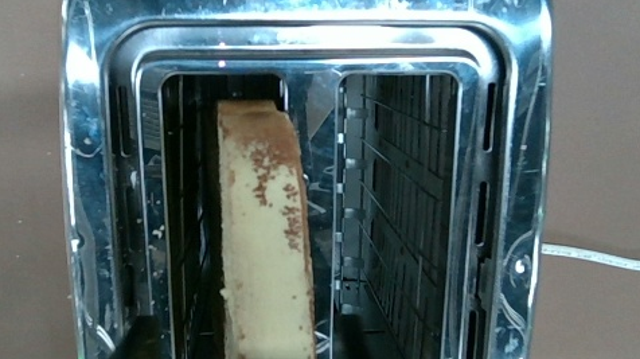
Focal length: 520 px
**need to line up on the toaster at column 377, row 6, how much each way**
1.5 inches to the right; 4.0 inches up

